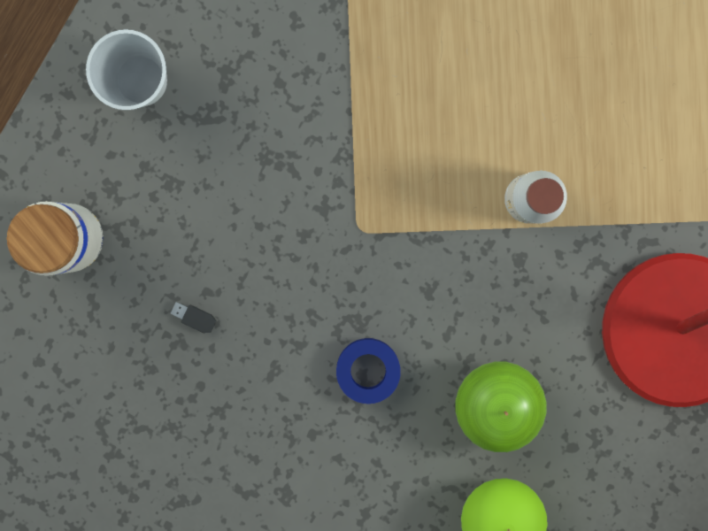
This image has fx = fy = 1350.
[request] Compute the depth of the cup at [126, 70] in camera coordinates.
[reply] Approximately 123 centimetres
[request] If I'm looking through this camera, how far away is the bottle at [535, 197]?
[reply] Approximately 113 centimetres
[request] Report the depth value at the jar at [54, 238].
[reply] Approximately 112 centimetres
[request] I want to know how far the point at [311, 19] is from the camera.
[reply] Approximately 123 centimetres
[request] Looking at this photo, what's the depth of the point at [670, 317]?
[reply] Approximately 122 centimetres
[request] camera to the point at [251, 424] distance pls
[reply] Approximately 124 centimetres
[request] Please compute the straight-line distance between the jar at [54, 238] and the point at [311, 19].
[reply] Approximately 31 centimetres
